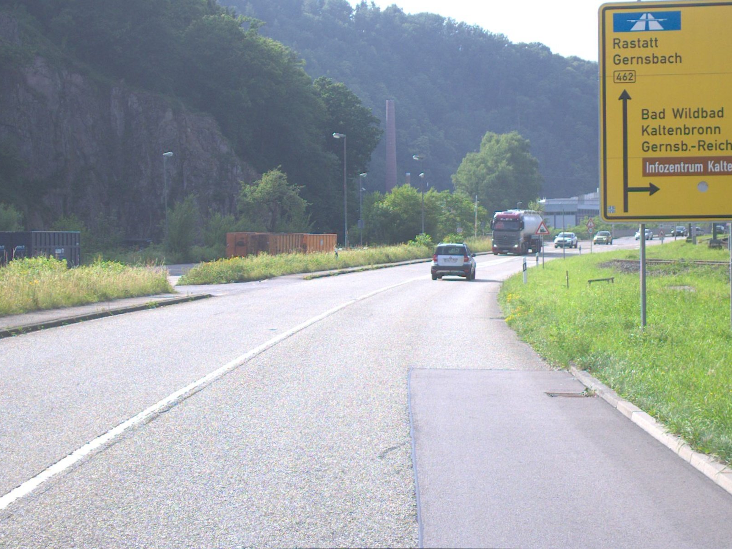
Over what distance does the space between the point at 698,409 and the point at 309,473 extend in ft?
14.2

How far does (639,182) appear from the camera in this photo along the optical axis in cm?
2151

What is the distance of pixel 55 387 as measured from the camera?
16823 mm

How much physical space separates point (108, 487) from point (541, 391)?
827 centimetres

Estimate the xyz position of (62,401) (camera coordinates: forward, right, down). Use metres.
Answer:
(15.53, -3.00, 1.25)

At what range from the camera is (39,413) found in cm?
1444

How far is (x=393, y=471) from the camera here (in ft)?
36.0

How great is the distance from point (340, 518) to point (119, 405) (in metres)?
6.60

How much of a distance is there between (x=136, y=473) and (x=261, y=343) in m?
14.2

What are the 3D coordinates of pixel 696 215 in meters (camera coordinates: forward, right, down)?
(21.35, 4.50, -0.79)

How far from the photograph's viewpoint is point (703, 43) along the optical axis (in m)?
21.3

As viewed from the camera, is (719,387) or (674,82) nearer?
(719,387)

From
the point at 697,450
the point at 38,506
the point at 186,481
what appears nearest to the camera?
the point at 38,506

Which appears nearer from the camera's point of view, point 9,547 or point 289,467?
point 9,547

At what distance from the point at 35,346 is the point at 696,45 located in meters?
10.4

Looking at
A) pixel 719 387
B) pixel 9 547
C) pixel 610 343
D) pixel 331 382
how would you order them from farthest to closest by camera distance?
1. pixel 610 343
2. pixel 331 382
3. pixel 719 387
4. pixel 9 547

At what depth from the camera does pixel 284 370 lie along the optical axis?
1969 cm

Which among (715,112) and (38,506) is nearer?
(38,506)

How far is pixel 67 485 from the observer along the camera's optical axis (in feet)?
33.2

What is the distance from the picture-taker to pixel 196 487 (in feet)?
33.5

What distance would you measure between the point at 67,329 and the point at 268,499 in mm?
18624

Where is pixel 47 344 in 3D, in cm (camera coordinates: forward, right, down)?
(2359, -478, 105)

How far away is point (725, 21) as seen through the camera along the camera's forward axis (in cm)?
2119
